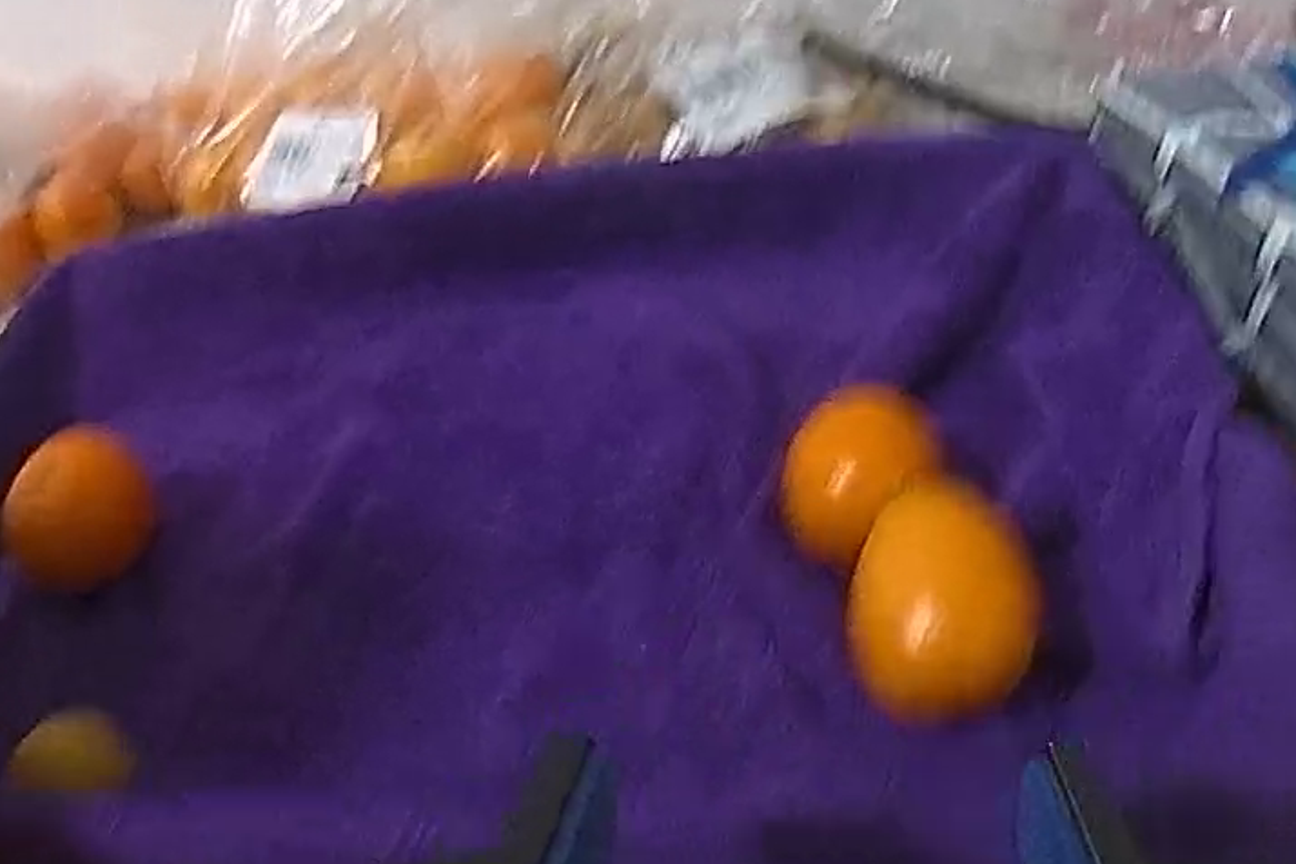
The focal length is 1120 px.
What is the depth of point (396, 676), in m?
0.22
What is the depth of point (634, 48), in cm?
36.1
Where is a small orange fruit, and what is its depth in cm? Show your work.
Position in the image: (866, 441)
Edge pixels: (791, 532), (911, 401)
Apparent size = sqrt((911 - 791)**2 + (532 - 401)**2) = 178 px
True size ~ 3.5 cm
Distance = focal length * true size / apparent size = 1120 * 3.5 / 178 = 22.0 cm
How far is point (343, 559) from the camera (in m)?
0.24
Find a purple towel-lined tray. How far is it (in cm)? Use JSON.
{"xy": [463, 451], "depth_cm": 26.7}
